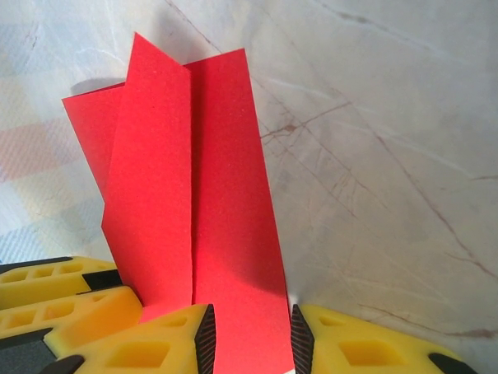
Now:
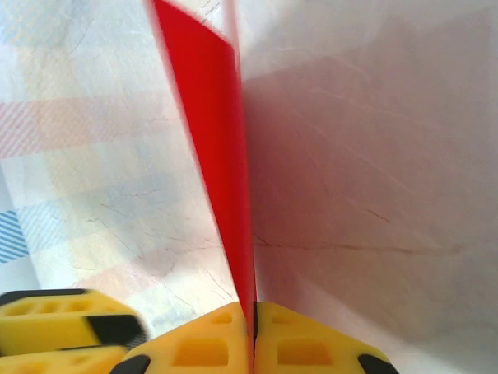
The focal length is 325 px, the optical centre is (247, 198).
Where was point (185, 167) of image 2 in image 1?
[67, 163]
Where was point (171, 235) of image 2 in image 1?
[80, 225]
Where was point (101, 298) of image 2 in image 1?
moved
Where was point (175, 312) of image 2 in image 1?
hidden
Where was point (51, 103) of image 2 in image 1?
out of view
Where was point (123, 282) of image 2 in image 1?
hidden
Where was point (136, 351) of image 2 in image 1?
on the gripper
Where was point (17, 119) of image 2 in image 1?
out of view
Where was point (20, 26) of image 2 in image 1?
out of view
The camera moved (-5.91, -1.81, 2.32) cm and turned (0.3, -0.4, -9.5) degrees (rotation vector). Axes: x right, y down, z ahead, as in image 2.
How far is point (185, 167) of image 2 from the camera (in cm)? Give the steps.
Match in image 1: (67, 163)
Lens distortion: small
Without the rotation = (67, 163) rotated by (-0.3, 0.4, 9.5) degrees = (78, 136)
Parallax in x = 78 - 185 = -107 px
Pixels from centre = 78 - 247 = -169 px
Depth = (focal length · move right - pixels from centre · move ahead) / parallax = (325 · (-5.91) - (-169) · 2.32) / (-107) = (-1920.75 - (-392.08)) / (-107) = -1528.67 / (-107) = 14.3 cm
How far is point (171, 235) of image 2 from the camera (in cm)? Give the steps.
Match in image 1: (80, 225)
Lens distortion: small
Without the rotation = (80, 225) rotated by (-0.3, 0.4, 9.5) degrees = (81, 199)
Parallax in x = 81 - 171 = -90 px
Pixels from centre = 81 - 247 = -166 px
Depth = (focal length · move right - pixels from centre · move ahead) / parallax = (325 · (-5.91) - (-166) · 2.32) / (-90) = (-1920.75 - (-385.12)) / (-90) = -1535.63 / (-90) = 17.1 cm
